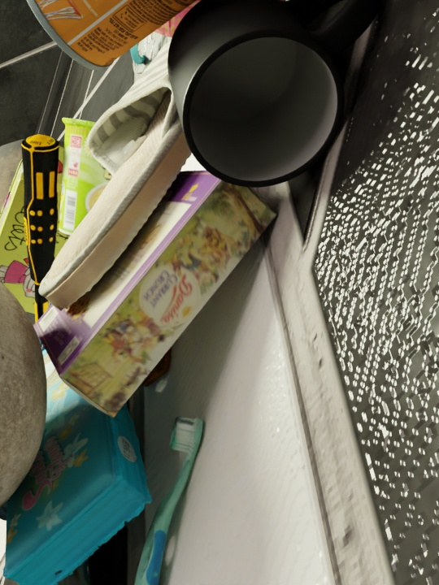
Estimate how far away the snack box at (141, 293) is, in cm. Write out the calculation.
Endpoints: (243, 186), (69, 386)
Actual size ≈ 16.5 cm
Size in pixels = √((243 - 69)² + (386 - 186)²) = 265 px
Focal length ≈ 750 px
Distance from the camera = focal length × actual size / size in pixels = 750 × 16.5 / 265 = 46.7 cm
